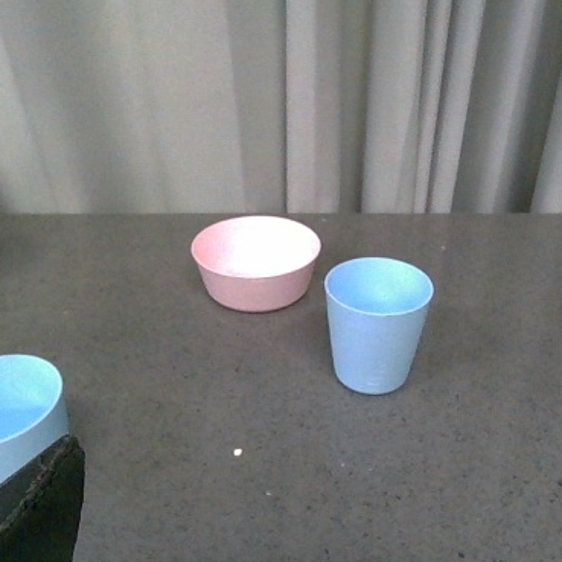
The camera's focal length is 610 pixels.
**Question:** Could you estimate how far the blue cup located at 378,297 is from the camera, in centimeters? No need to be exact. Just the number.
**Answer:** 48

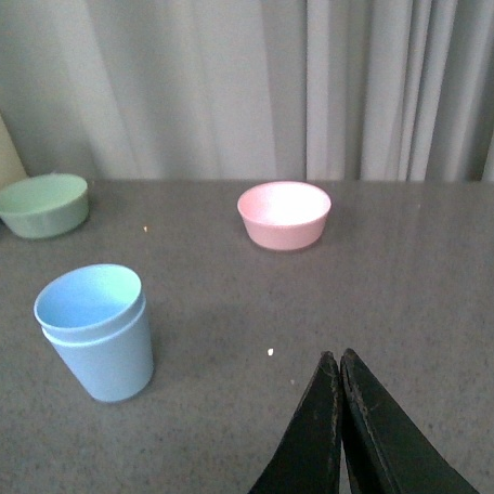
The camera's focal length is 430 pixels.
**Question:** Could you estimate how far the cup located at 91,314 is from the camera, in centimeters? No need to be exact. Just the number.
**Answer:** 37

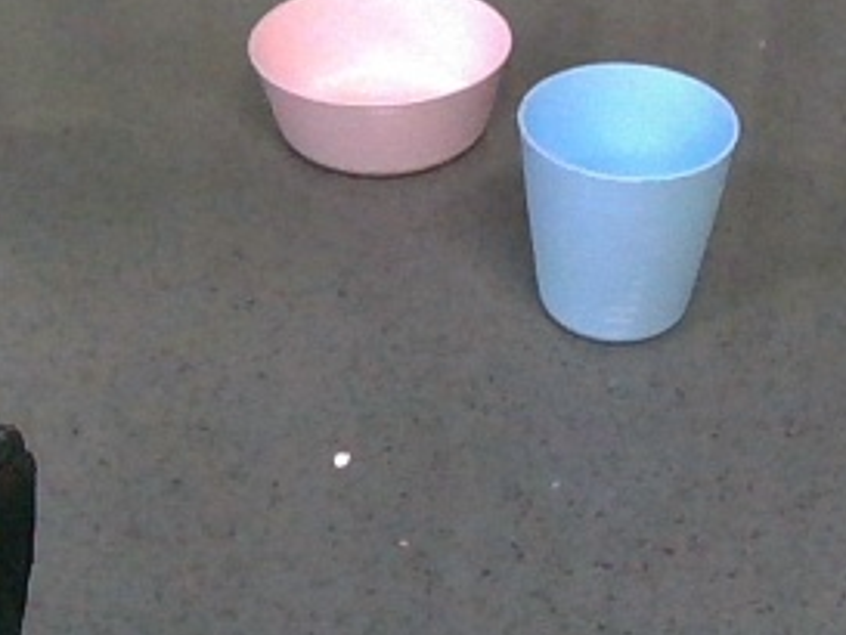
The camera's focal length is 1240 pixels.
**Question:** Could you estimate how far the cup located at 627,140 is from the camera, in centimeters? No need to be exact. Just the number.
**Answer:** 48

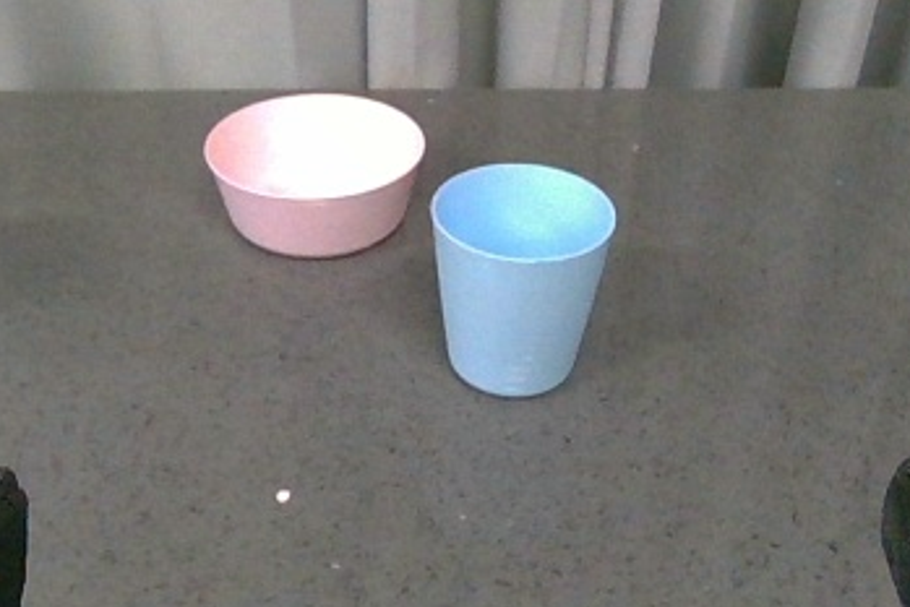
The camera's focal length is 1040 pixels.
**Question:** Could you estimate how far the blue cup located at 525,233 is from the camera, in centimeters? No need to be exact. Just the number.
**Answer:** 48

